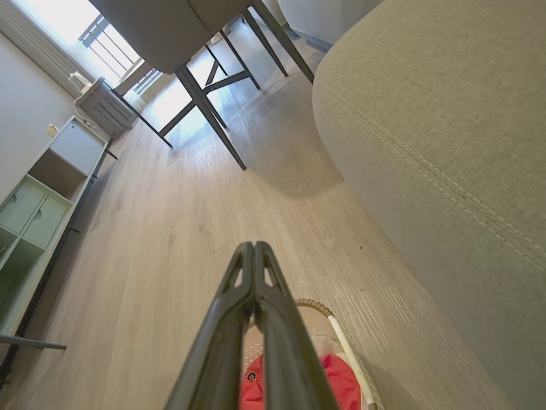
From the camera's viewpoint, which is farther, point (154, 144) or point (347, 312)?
point (154, 144)

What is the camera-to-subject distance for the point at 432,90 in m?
0.26

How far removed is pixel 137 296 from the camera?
1.01 meters

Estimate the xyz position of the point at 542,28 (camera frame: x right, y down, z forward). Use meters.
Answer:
(0.205, -0.133, 0.217)

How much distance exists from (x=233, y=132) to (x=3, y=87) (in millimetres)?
2499

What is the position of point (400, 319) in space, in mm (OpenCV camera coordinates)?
(212, 191, 486)

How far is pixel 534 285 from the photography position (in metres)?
0.18

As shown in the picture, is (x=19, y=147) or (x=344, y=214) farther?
(x=19, y=147)

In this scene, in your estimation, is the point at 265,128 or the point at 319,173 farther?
the point at 265,128

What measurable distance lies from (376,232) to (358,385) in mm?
301

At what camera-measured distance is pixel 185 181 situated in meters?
1.35

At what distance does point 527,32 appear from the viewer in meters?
0.23

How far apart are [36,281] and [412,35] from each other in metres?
1.81

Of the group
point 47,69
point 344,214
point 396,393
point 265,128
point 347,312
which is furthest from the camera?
point 47,69

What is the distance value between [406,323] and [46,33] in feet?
12.69

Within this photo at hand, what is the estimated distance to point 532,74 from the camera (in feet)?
0.67

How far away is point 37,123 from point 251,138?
2432 mm

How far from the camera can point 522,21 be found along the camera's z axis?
233 millimetres

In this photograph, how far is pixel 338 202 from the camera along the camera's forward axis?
0.72 metres

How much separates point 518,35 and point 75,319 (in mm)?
1596

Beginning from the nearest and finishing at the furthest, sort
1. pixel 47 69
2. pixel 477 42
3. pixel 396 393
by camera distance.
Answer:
pixel 477 42
pixel 396 393
pixel 47 69

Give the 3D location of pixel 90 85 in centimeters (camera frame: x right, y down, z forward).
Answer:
(-199.0, -130.9, 289.7)

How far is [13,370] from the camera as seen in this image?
129.4 cm
